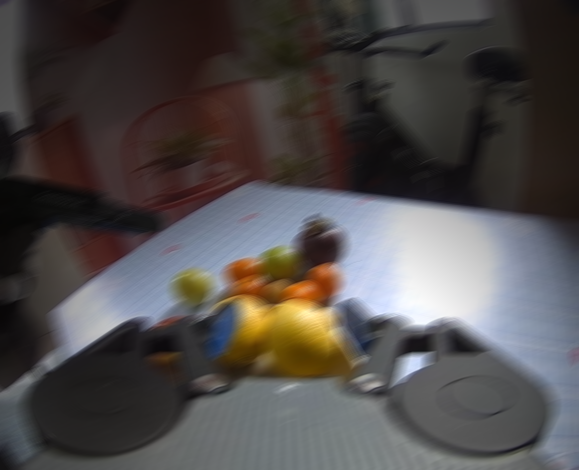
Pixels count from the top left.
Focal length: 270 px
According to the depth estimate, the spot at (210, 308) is 31.9 cm from the camera.
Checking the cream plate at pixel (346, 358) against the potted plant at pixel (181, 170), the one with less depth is the cream plate.
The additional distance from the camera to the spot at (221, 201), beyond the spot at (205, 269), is 25.8 cm.
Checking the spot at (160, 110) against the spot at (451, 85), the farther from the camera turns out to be the spot at (451, 85).
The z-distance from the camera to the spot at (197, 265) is 41.5 cm.
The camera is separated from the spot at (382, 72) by 122.2 cm.
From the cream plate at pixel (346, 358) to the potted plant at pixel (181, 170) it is 92.2 cm.
